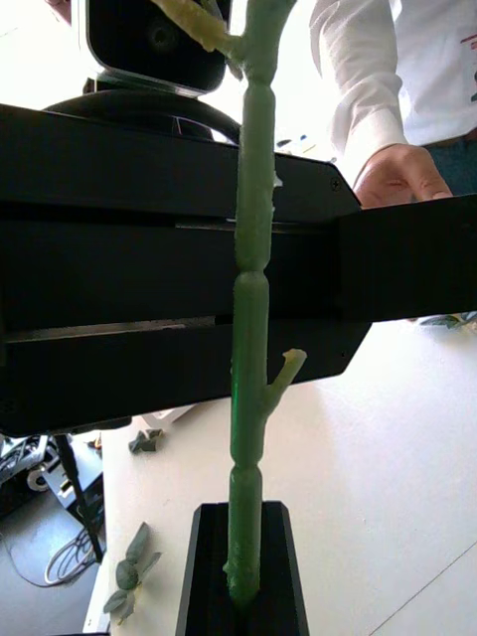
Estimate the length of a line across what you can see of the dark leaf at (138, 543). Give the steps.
True size: about 5.3 cm
Opposite edges: (130, 561), (147, 526)
Size in the image = sqrt((147 - 130)^2 + (561 - 526)^2) = 39 px
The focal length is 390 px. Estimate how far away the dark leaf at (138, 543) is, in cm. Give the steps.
Depth = focal length * true size / size in the image = 390 * 5.3 / 39 = 53.0 cm
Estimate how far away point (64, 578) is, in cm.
162.1
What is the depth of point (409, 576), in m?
0.377
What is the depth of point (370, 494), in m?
0.467
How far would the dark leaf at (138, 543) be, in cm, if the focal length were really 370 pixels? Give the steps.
Depth = focal length * true size / size in the image = 370 * 5.3 / 39 = 50.3 cm
